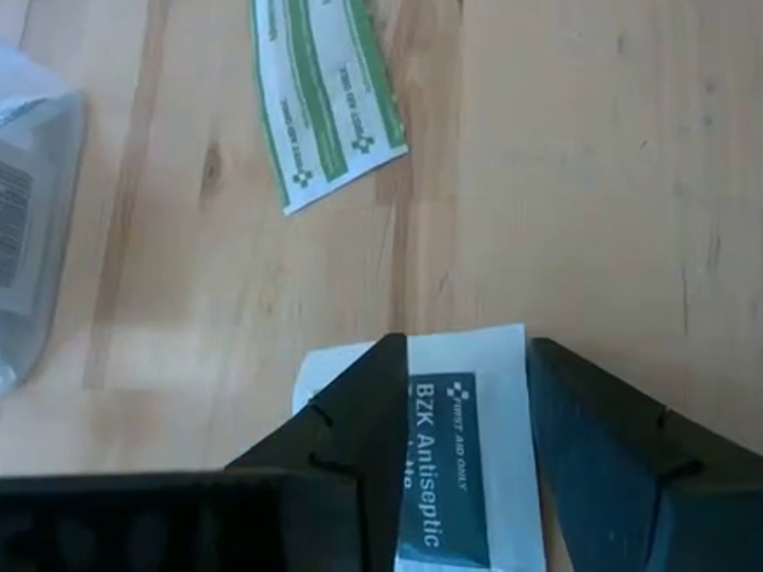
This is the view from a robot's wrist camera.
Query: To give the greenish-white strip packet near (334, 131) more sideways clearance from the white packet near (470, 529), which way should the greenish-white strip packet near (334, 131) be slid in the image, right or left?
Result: left
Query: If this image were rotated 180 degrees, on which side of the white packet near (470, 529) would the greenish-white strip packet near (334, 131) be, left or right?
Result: right
